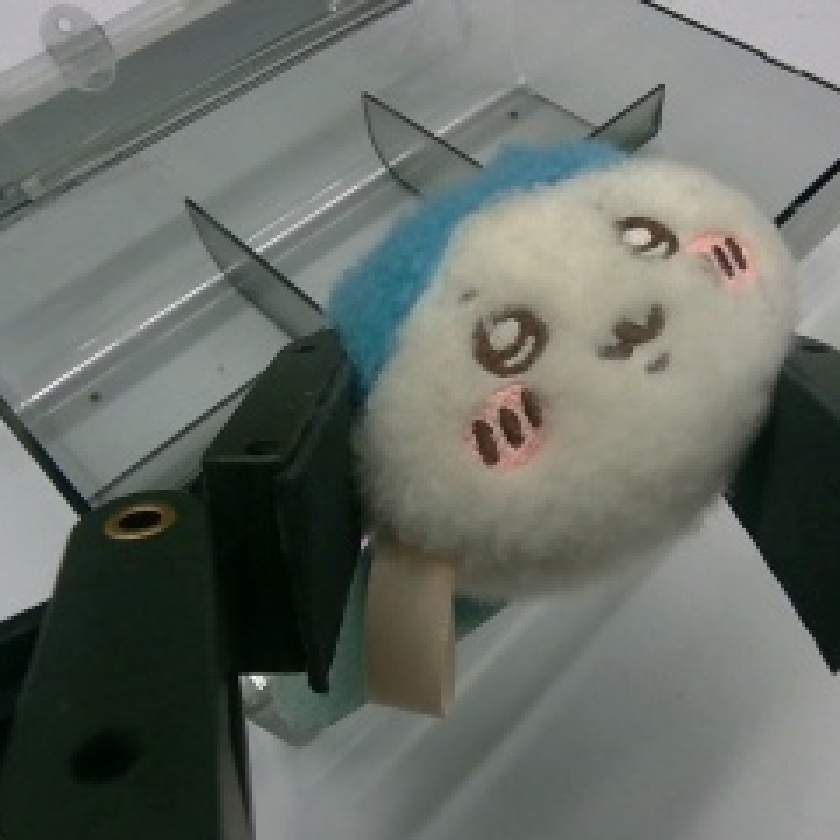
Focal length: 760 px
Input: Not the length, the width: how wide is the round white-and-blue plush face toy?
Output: 49 millimeters.
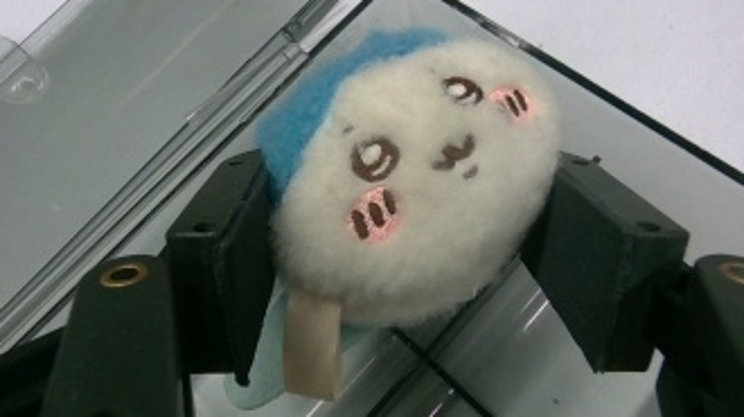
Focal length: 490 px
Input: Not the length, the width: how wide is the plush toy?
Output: 46 millimeters.
